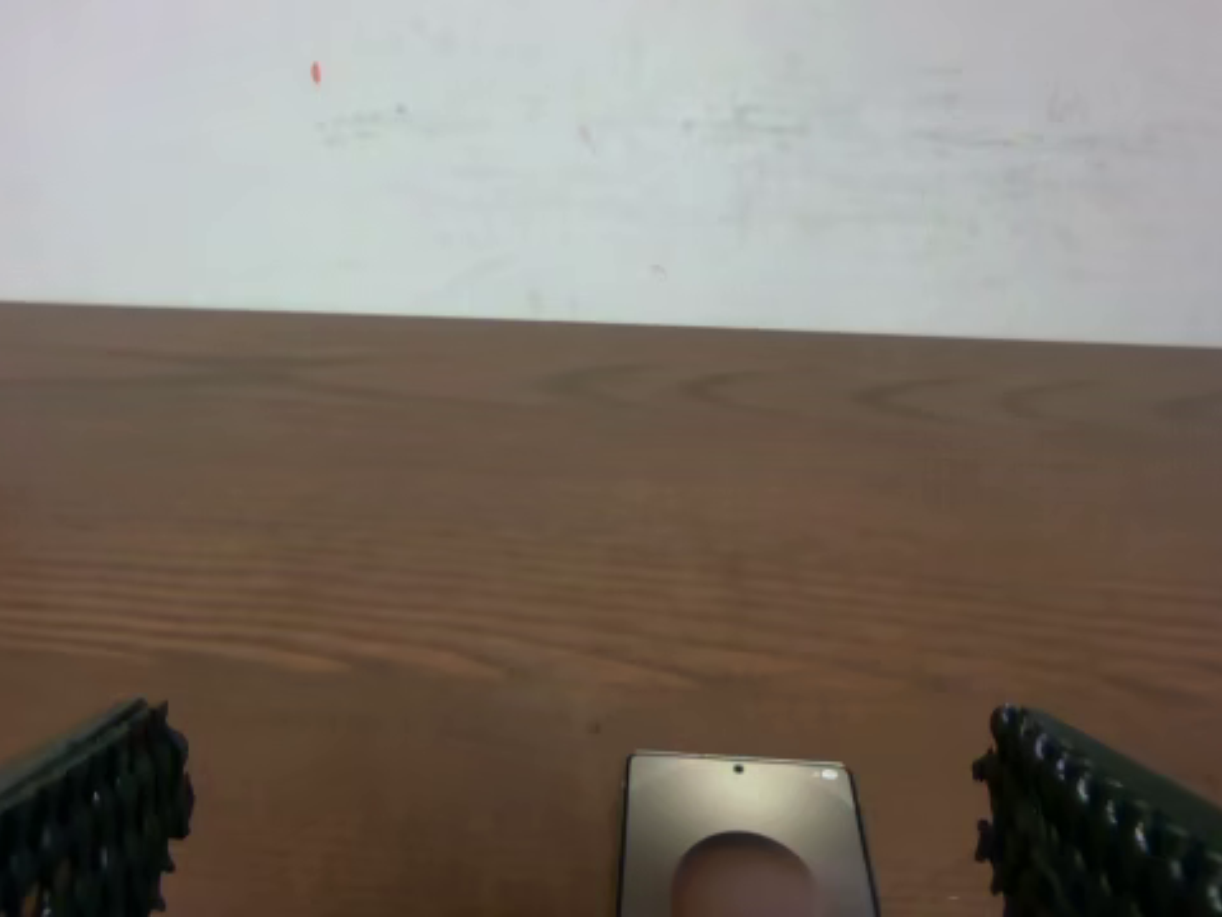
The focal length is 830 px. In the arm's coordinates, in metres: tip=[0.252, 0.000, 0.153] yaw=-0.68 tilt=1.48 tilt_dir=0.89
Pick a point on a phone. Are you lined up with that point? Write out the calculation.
Phone: at (739, 836)
Where the gripper would land if lowered straight down: below the image
Gap right in the image ≈ 0.049 m
Gap up in the image ≈ 0.096 m
Image right, in the arm's axes = (cos(yaw), sin(yaw)) = (cos(-0.68), sin(-0.68)) = (0.778, -0.629)
Image up, in the arm's axes = (-sin(yaw), cos(yaw)) = (0.629, 0.778)
Move = gap right × image right + gap up × image up = 0.049 × (0.778, -0.629) + 0.096 × (0.629, 0.778) = (0.099, 0.044) m
Target = tip + move = (0.252, 0.000) + (0.099, 0.044) = (0.351, 0.044) m
Distance to move = √(0.099² + 0.044²) = 0.108 m
Lined up (within 0.02 m)? 0.108 ≥ 0.02, so no
